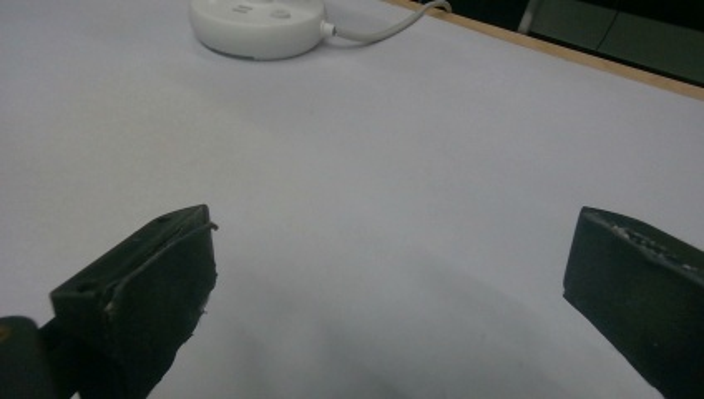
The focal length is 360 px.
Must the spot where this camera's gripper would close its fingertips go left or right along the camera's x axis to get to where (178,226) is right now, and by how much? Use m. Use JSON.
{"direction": "left", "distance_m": 0.045}

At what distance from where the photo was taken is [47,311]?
0.453ft

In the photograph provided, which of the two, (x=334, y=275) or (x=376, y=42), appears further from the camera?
(x=376, y=42)

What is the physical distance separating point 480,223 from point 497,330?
0.06m

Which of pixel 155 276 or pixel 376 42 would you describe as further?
pixel 376 42

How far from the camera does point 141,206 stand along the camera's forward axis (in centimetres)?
17.9

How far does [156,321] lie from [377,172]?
16.2cm

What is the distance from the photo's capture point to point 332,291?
0.16m

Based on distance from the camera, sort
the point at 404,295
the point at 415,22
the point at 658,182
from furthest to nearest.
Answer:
the point at 415,22, the point at 658,182, the point at 404,295

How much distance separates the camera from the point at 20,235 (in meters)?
0.16

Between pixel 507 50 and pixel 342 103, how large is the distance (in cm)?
21.3

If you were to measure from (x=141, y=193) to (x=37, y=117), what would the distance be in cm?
10.4

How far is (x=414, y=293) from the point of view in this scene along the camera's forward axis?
160mm

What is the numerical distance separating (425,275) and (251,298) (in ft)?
0.26

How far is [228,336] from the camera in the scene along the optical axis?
0.14 m

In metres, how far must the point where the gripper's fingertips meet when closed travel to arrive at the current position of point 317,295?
0.06

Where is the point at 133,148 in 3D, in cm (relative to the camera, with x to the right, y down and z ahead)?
(-12.7, -2.9, 20.9)

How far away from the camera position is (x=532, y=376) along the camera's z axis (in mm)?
140

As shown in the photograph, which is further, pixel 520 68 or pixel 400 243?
pixel 520 68

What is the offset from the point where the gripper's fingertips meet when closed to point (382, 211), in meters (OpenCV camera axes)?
(0.008, 0.000, 0.080)

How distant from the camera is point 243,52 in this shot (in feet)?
0.94

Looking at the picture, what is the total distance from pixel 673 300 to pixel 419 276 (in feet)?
0.35

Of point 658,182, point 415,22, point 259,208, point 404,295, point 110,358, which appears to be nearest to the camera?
point 110,358

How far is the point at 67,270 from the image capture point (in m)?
0.15

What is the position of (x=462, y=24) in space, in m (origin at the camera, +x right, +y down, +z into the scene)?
(0.144, -0.227, 0.466)

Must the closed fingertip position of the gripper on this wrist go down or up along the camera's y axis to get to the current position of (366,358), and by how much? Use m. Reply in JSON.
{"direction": "down", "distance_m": 0.055}

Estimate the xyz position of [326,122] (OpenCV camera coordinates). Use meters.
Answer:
(-0.017, -0.052, 0.245)
